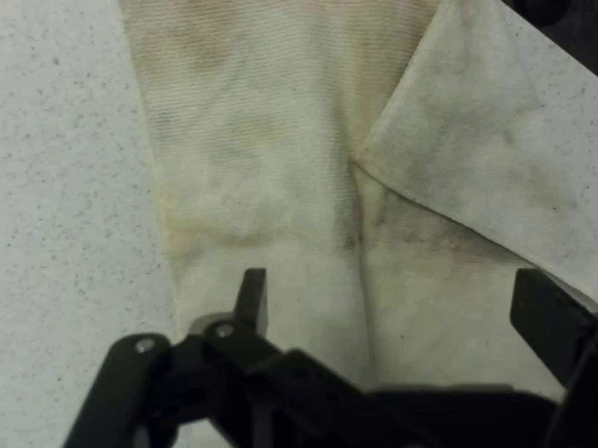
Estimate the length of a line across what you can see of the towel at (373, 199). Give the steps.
Physical size ≈ 22.6 cm
Opposite edges: (156, 199), (573, 199)
Apparent size = 573 - 156 = 417 px
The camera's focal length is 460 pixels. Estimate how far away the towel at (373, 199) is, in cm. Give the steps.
Distance = focal length × physical size / apparent size = 460 × 22.6 / 417 = 24.9 cm
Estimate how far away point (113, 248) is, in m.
0.254
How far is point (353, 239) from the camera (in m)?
0.254
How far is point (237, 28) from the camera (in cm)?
22.5
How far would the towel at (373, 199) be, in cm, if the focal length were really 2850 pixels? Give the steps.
Distance = focal length × physical size / apparent size = 2850 × 22.6 / 417 = 154.5 cm
